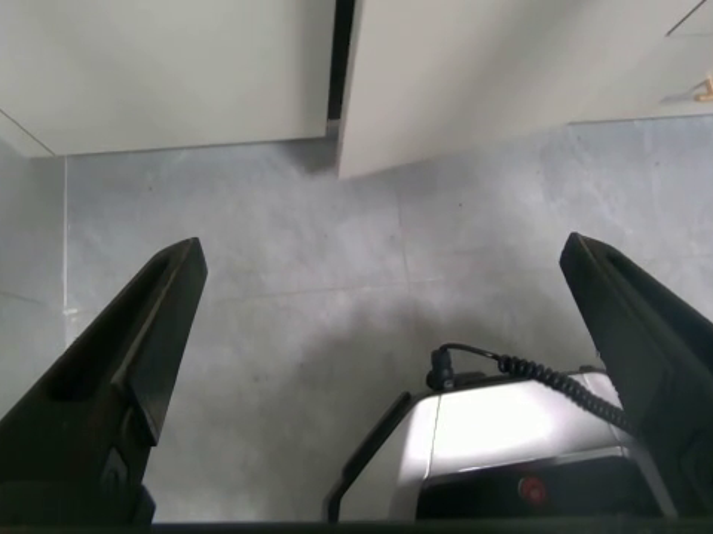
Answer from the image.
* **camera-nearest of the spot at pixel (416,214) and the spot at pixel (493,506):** the spot at pixel (493,506)
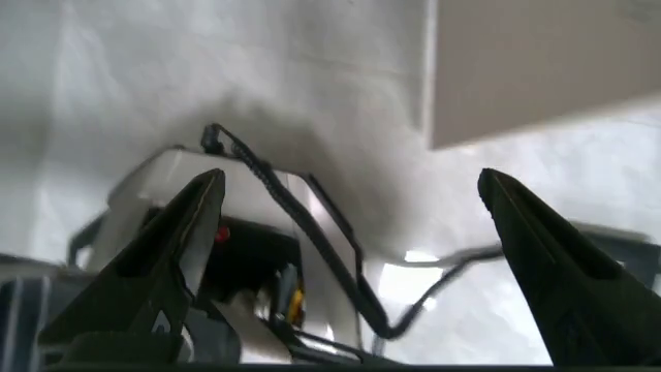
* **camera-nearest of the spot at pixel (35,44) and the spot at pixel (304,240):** the spot at pixel (304,240)
